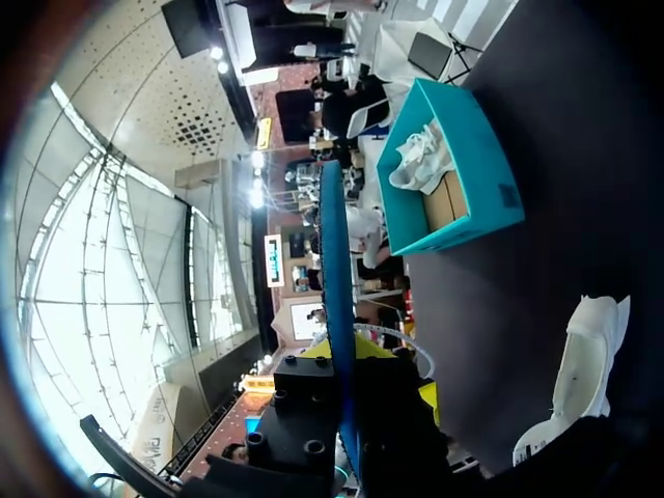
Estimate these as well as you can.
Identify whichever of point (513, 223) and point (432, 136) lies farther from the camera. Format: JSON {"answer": "point (432, 136)"}
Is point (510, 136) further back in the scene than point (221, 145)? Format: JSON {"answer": false}
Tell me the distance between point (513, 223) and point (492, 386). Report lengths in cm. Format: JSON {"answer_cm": 37}
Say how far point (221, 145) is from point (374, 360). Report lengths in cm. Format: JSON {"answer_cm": 696}
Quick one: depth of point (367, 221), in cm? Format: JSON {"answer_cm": 243}
